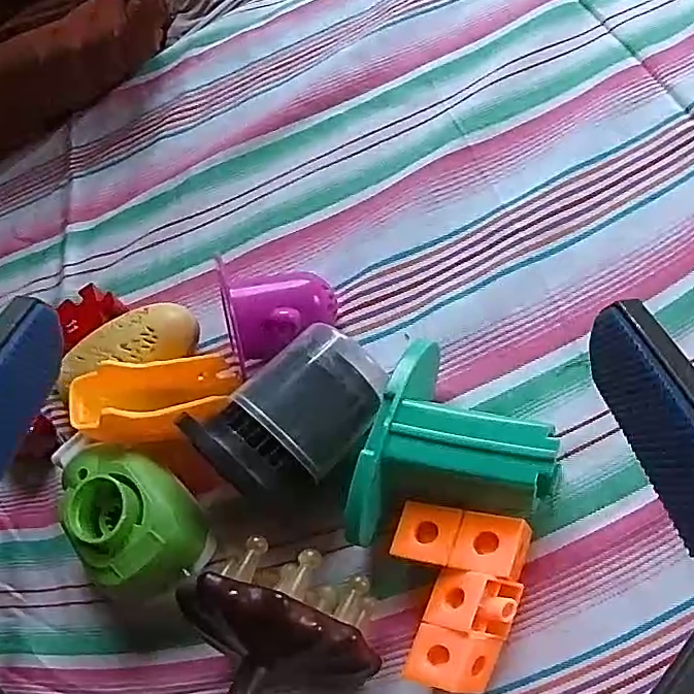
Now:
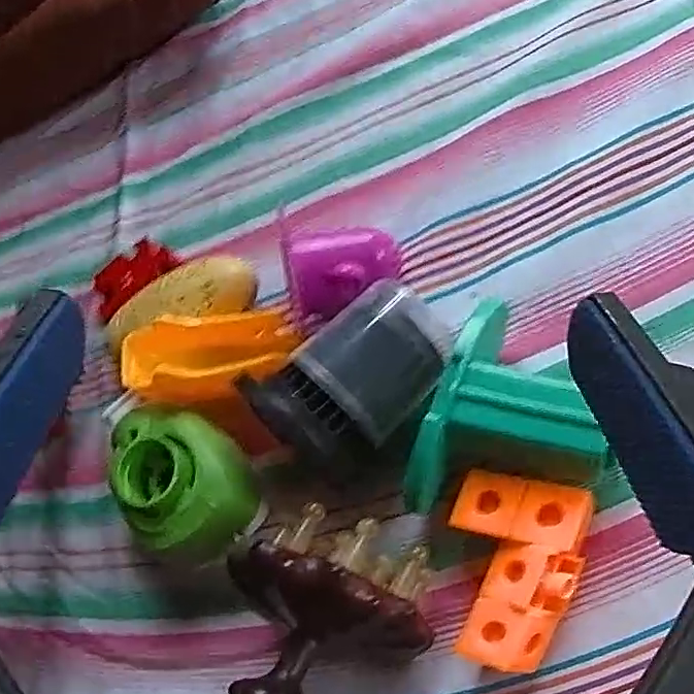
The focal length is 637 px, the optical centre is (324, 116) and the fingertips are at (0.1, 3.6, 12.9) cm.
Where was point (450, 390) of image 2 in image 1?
[383, 427]
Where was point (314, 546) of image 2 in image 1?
[259, 577]
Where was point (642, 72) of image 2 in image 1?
[573, 116]
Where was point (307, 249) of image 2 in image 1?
[246, 294]
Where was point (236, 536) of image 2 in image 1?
[185, 571]
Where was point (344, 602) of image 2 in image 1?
[290, 629]
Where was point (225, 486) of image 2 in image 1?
[172, 522]
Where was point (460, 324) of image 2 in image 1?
[392, 364]
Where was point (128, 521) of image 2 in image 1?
[80, 558]
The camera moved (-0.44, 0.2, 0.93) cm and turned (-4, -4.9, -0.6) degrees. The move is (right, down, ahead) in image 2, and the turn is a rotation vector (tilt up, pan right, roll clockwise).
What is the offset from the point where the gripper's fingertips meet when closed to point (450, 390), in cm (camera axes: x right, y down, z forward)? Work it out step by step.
Same point in image 1: (383, 427)
Lens distortion: too large to triangulate
Depth ≈ 17.5 cm
Right of the camera ≈ 3.7 cm
Down from the camera ≈ 8.2 cm
Offset = (right, down, depth) - fingertips = (3.7, 8.2, 17.5) - (0.1, 3.6, 12.9) = (3.6, 4.6, 4.6) cm
Would the fingertips close on that exact spot? no
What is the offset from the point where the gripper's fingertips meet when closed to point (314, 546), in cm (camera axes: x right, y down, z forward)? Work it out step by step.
Same point in image 1: (259, 577)
Lens distortion: too large to triangulate
Depth ≈ 15.0 cm
Right of the camera ≈ -0.3 cm
Down from the camera ≈ 12.2 cm
Offset = (right, down, depth) - fingertips = (-0.3, 12.2, 15.0) - (0.1, 3.6, 12.9) = (-0.4, 8.6, 2.1) cm
Would the fingertips close on that exact spot? no
